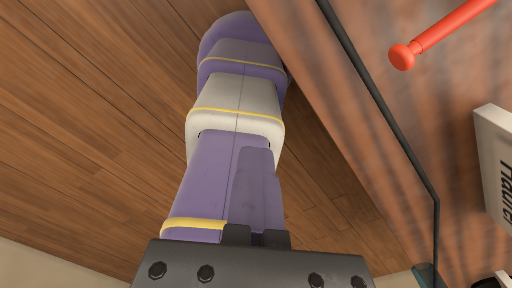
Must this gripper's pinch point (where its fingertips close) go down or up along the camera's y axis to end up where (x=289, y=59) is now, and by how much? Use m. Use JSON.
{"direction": "up", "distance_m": 0.128}

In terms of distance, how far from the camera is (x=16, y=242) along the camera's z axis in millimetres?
2141

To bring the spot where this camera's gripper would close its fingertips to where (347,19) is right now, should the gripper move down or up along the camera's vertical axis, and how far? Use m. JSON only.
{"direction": "up", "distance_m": 0.167}

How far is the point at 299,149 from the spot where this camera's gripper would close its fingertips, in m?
1.292

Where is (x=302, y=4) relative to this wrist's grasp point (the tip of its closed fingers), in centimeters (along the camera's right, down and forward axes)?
(5.8, -18.0, 12.7)

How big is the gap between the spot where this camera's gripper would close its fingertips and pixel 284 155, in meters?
1.307

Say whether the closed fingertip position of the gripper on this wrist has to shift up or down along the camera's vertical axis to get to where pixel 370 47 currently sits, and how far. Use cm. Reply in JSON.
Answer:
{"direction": "up", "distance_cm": 14.0}

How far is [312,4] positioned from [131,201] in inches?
76.77

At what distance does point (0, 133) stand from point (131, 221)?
3.547ft

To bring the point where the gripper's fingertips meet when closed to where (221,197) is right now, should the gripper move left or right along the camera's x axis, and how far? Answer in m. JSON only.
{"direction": "left", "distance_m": 0.046}

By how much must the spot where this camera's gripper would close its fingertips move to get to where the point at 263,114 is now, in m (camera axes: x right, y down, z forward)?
(0.015, -0.067, 0.286)

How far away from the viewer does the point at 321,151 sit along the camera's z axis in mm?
1398

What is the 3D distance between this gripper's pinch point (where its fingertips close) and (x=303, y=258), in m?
0.072

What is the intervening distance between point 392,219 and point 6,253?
330.6 cm

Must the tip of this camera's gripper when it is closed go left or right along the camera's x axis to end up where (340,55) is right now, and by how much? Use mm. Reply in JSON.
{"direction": "right", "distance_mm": 119}

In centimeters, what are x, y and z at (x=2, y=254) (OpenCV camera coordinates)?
(-246.2, 107.3, 203.2)

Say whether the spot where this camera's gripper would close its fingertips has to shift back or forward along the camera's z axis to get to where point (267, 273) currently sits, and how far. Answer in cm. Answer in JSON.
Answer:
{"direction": "back", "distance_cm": 7.0}

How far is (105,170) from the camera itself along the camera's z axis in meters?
1.518

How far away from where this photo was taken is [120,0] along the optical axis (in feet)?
2.960

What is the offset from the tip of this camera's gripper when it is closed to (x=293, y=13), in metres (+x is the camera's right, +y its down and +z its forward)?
(0.048, -0.172, 0.133)
